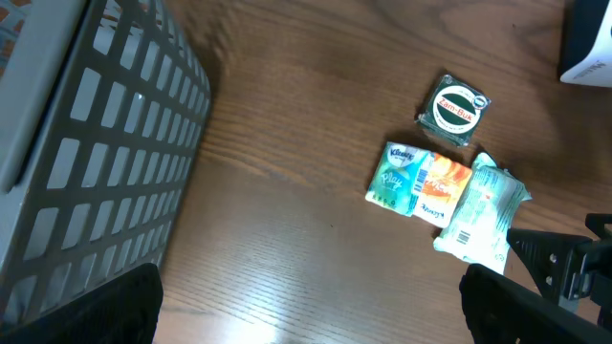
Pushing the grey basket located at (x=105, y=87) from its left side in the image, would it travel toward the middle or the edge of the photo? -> the middle
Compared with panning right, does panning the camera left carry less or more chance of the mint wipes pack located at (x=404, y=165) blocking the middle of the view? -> less
